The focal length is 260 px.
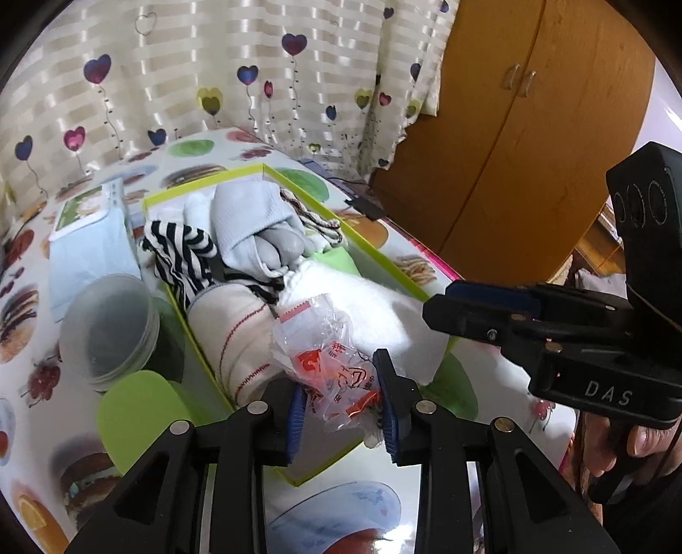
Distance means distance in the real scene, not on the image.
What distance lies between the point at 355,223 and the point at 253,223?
162mm

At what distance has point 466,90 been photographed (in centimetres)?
59.7

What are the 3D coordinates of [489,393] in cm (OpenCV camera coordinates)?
(12.4, 8.7, 18.2)

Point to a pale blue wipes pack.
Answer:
(90, 251)

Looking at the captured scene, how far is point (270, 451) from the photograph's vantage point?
0.212 feet

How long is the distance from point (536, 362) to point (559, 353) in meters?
0.011

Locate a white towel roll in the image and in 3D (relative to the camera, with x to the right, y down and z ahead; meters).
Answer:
[366,306], at (0.015, 0.010, 0.146)

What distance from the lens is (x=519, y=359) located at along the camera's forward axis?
8.5cm

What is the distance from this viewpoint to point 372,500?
12.0 centimetres

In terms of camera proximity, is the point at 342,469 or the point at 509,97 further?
the point at 509,97

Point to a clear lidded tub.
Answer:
(106,324)

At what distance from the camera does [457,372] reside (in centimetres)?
19.1

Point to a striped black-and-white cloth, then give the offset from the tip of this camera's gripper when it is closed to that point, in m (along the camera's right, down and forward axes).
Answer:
(183, 255), offset (-0.095, -0.055, 0.008)

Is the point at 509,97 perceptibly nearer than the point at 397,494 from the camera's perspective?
No

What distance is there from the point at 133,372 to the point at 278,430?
82 mm

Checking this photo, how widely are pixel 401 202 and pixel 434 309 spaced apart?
0.979 m

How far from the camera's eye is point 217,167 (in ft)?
1.088

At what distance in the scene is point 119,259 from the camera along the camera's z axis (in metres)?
0.144

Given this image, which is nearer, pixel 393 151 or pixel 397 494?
pixel 397 494

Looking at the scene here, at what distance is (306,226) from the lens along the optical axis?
197mm

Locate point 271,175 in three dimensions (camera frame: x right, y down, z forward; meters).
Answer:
(-0.081, -0.134, 0.282)

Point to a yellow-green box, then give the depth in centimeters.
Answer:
(375, 251), 21.4 centimeters
